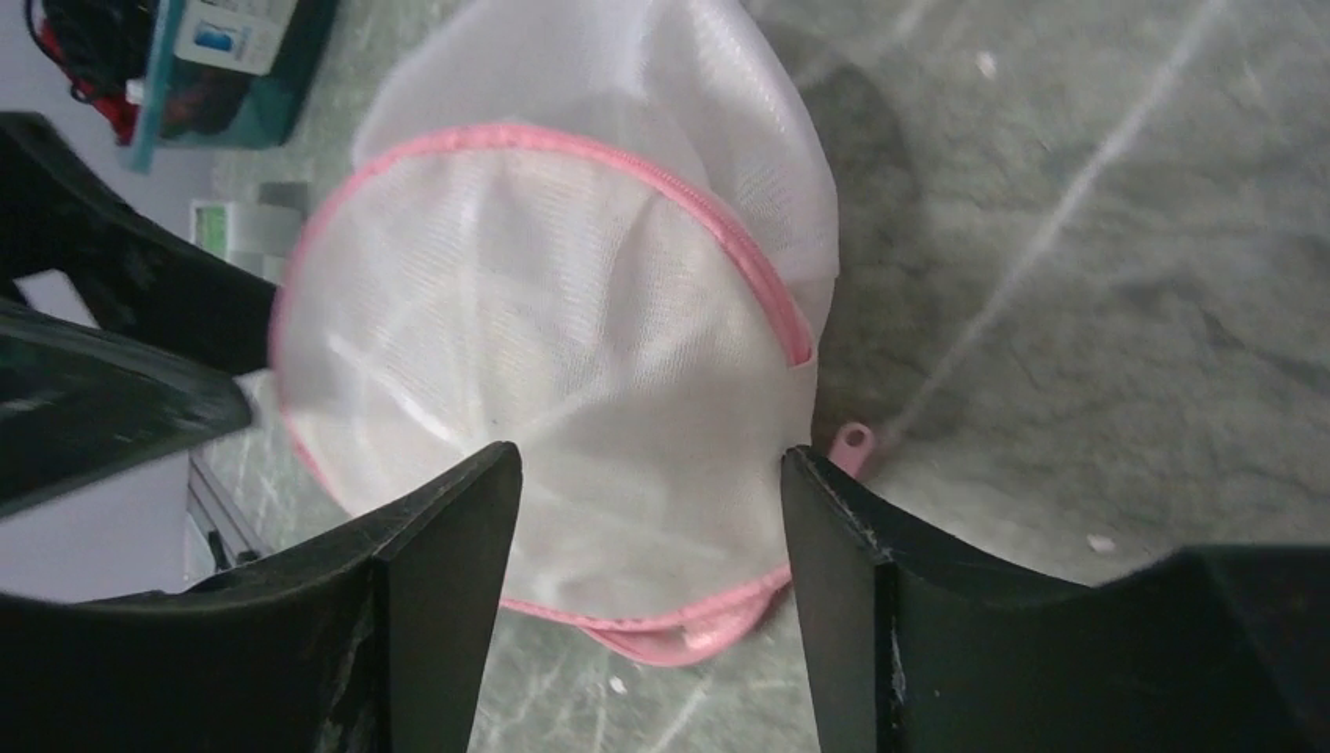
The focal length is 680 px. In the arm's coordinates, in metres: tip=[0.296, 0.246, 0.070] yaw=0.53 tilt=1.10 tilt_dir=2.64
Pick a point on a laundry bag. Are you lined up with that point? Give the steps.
Laundry bag: pixel (560, 275)
Where the gripper would land if lowered vertically: (686, 454)
Offset right in the picture ≈ -0.017 m
Offset up in the picture ≈ 0.041 m
Picture right, in the arm's axes = (cos(yaw), sin(yaw)) = (cos(0.53), sin(0.53)) = (0.863, 0.506)
Picture up, in the arm's axes = (-sin(yaw), cos(yaw)) = (-0.506, 0.863)
Move = offset right × picture right + offset up × picture up = -0.017 × (0.863, 0.506) + 0.041 × (-0.506, 0.863) = (-0.035, 0.027) m
Goal = tip + move = (0.296, 0.246) + (-0.035, 0.027) = (0.261, 0.273) m
Length of the move = √((-0.035)² + 0.027²) = 0.044 m
Lined up (within 0.02 m)? 0.044 ≥ 0.02, so no
